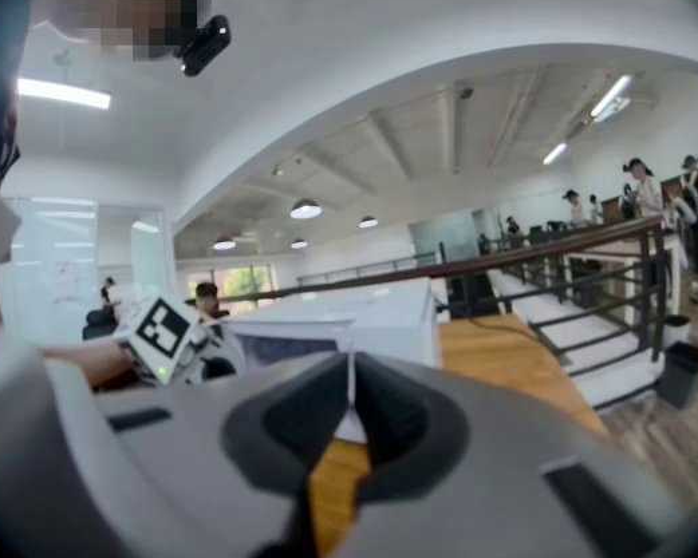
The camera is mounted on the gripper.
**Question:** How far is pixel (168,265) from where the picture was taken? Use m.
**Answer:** 2.22

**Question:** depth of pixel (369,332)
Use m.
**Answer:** 0.23

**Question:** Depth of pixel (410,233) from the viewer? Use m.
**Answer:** 5.11

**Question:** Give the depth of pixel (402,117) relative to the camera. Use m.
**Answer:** 2.82

